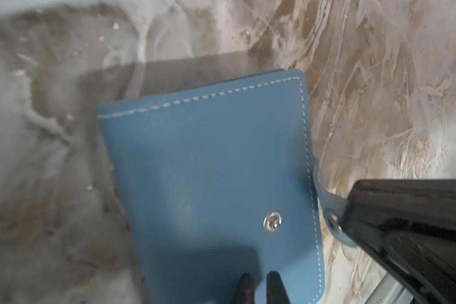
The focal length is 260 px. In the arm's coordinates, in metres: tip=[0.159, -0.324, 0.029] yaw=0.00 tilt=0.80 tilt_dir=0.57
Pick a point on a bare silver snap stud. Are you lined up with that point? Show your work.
Bare silver snap stud: pixel (272, 221)
Where the gripper would land if lowered straight down: (227, 269)
Error right in the picture ≈ 0.009 m
Error up in the picture ≈ 0.022 m
Picture right, in the arm's axes = (cos(yaw), sin(yaw)) = (cos(0.00), sin(0.00)) = (1.000, 0.000)
Picture up, in the arm's axes = (-sin(yaw), cos(yaw)) = (0.000, 1.000)
Move = error right × picture right + error up × picture up = 0.009 × (1.000, 0.000) + 0.022 × (0.000, 1.000) = (0.009, 0.022) m
New position = tip + move = (0.159, -0.324) + (0.009, 0.022) = (0.168, -0.302) m
Distance to move = √(0.009² + 0.022²) = 0.024 m
Lined up (within 0.02 m)? 0.024 ≥ 0.02, so no
